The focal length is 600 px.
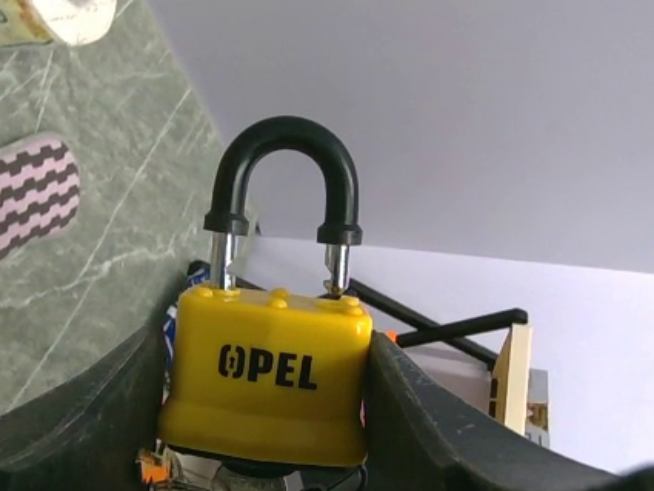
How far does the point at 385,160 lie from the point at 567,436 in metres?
0.463

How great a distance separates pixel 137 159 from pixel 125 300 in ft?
0.516

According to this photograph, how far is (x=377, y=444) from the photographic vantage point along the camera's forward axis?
0.339 ft

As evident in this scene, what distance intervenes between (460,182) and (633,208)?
0.224 metres

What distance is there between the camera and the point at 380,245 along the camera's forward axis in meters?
1.040

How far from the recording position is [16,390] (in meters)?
0.497

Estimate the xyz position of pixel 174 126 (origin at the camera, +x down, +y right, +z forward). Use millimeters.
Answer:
(-145, -187, 734)

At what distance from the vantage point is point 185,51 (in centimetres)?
71.3

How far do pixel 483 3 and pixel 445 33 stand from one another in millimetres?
51

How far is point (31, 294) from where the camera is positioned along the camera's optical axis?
508mm

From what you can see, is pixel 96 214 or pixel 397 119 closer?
pixel 96 214

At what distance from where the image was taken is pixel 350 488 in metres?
0.226

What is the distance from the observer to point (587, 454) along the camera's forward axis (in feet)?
2.760

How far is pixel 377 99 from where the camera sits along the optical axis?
72.6 cm

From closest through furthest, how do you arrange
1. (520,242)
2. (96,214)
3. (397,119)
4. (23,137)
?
(23,137) → (96,214) → (397,119) → (520,242)

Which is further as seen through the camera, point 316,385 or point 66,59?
point 66,59

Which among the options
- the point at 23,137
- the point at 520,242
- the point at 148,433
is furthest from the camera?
the point at 520,242

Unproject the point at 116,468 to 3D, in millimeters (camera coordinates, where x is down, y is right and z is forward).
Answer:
(36, -34, 93)

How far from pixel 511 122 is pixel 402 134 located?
0.133 m

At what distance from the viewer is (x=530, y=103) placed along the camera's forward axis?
2.247ft

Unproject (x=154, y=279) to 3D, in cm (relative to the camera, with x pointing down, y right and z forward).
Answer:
(4.1, -20.8, 71.6)

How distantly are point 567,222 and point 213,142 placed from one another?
1.681 feet

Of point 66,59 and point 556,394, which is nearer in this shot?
point 66,59
